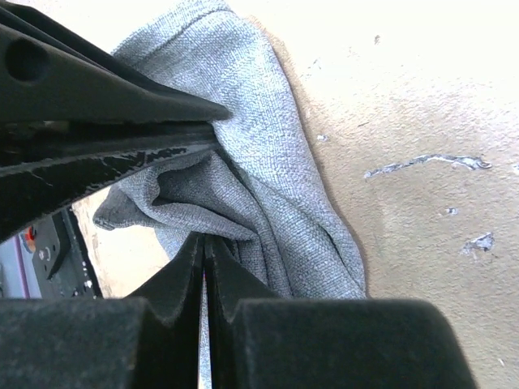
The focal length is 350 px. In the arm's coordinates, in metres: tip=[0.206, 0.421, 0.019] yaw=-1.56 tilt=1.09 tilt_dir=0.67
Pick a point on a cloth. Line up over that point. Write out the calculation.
Cloth: pixel (241, 194)
Where the gripper would land: (226, 232)
Offset right in the picture: about 0.024 m
Offset up in the picture: about 0.020 m
Picture right, in the arm's axes = (cos(yaw), sin(yaw)) = (cos(-1.56), sin(-1.56)) = (0.011, -1.000)
Picture up, in the arm's axes = (-sin(yaw), cos(yaw)) = (1.000, 0.011)
Move = offset right * picture right + offset up * picture up = 0.024 * (0.011, -1.000) + 0.020 * (1.000, 0.011) = (0.020, -0.024) m
New position = tip + move = (0.206, 0.421) + (0.020, -0.024) = (0.226, 0.397) m
Distance to move = sqrt(0.020^2 + (-0.024)^2) = 0.031 m
Already lined up (within 0.02 m)? 0.031 >= 0.02, so no
